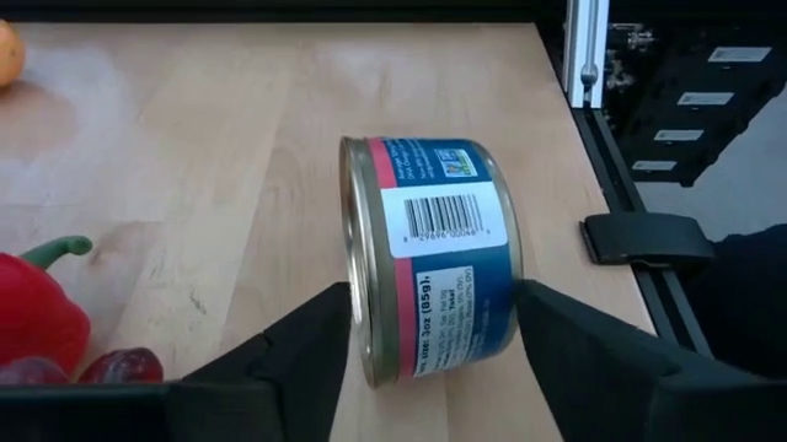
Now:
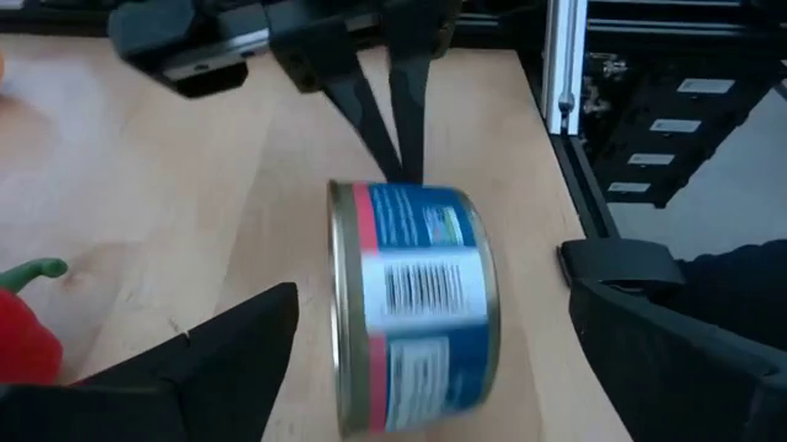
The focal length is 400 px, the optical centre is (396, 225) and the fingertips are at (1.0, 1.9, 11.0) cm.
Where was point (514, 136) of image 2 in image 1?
[535, 110]
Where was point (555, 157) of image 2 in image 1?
[577, 131]
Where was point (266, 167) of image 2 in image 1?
[282, 146]
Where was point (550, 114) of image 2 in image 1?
[571, 88]
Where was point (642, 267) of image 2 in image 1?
[670, 241]
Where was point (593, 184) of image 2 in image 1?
[617, 158]
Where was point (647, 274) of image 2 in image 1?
[675, 248]
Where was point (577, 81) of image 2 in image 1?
[600, 52]
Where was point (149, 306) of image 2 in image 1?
[171, 283]
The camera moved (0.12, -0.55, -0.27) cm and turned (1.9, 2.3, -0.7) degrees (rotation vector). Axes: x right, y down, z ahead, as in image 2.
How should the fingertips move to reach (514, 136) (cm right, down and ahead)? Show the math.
In image 1: (535, 110)
Lens distortion: small
Corrected for the turn = (535, 110) rotated by (-1.9, -2.3, 0.7) degrees = (517, 127)
Parallax in y = 127 - 136 = -9 px, too small to triangulate
Depth by eye ~ 26.5 cm
Right of the camera = (x - centre x) * depth / focal length = (514 - 396) * 26.5 / 400 = 7.8 cm
Down from the camera = (y - centre y) * depth / focal length = (136 - 225) * 26.5 / 400 = -5.9 cm
Offset = (right, down, depth) - fingertips = (7.8, -5.9, 26.5) - (1.0, 1.9, 11.0) = (6.8, -7.8, 15.5) cm
Between the fingers? no
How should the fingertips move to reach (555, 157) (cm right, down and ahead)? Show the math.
In image 1: (577, 131)
Lens distortion: small
Corrected for the turn = (577, 131) rotated by (-1.9, -2.3, 0.7) degrees = (558, 148)
Parallax in y = 148 - 157 = -9 px, too small to triangulate
Depth by eye ~ 25.4 cm
Right of the camera = (x - centre x) * depth / focal length = (555 - 396) * 25.4 / 400 = 10.1 cm
Down from the camera = (y - centre y) * depth / focal length = (157 - 225) * 25.4 / 400 = -4.3 cm
Offset = (right, down, depth) - fingertips = (10.1, -4.3, 25.4) - (1.0, 1.9, 11.0) = (9.1, -6.2, 14.4) cm
Between the fingers? no
